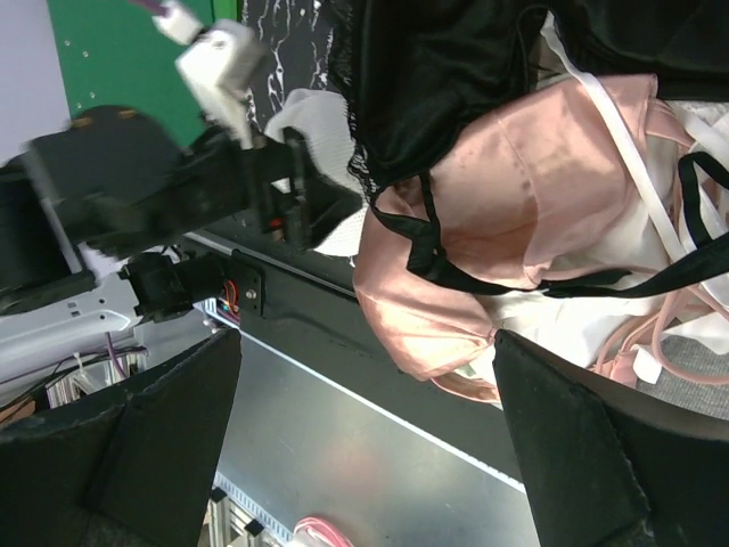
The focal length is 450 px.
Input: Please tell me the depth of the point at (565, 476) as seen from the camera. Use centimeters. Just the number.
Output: 9.5
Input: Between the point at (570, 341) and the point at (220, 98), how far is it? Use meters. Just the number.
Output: 0.258
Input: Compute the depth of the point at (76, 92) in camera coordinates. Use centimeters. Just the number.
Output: 64.4
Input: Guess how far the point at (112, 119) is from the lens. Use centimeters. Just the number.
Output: 23.6
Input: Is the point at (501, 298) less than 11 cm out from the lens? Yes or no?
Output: No
